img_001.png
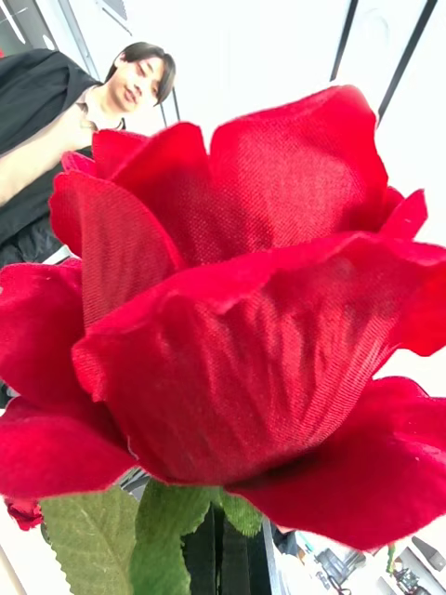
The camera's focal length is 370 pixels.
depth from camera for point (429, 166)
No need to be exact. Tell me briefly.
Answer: That's 1.7 meters.
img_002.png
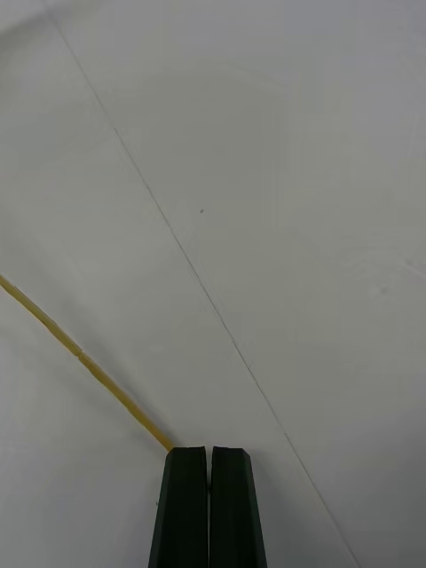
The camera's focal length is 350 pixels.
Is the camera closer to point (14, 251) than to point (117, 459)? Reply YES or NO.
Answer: NO
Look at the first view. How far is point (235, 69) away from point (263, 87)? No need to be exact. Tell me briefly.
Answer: My estimate is 0.2 meters.
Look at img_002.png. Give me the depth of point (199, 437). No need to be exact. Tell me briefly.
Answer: Point (199, 437) sits about 0.1 meters away.
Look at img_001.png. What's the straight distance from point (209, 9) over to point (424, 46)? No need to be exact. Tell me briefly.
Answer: Estimated: 1.3 meters.
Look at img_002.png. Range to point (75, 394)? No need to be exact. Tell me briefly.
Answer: 0.1 meters, roughly.
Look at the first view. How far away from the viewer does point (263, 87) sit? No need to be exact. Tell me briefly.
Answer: Maybe 2.1 meters.
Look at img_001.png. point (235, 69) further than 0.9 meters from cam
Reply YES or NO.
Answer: YES
